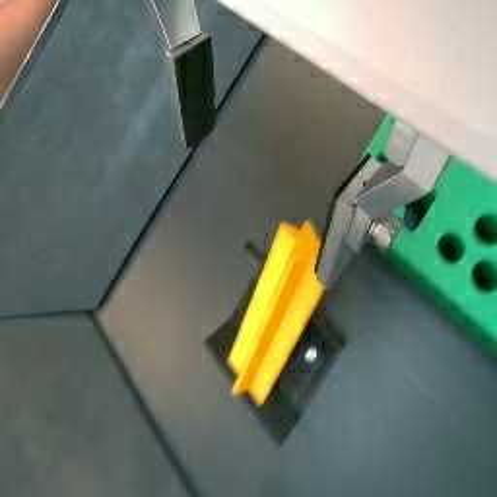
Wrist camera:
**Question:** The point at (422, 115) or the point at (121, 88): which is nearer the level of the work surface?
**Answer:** the point at (121, 88)

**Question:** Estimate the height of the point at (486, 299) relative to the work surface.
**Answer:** approximately 5.0 cm

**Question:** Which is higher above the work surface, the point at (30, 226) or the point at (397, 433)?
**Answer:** the point at (30, 226)

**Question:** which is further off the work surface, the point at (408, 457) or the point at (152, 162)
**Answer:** the point at (152, 162)

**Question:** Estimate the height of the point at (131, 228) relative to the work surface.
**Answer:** approximately 1.7 cm

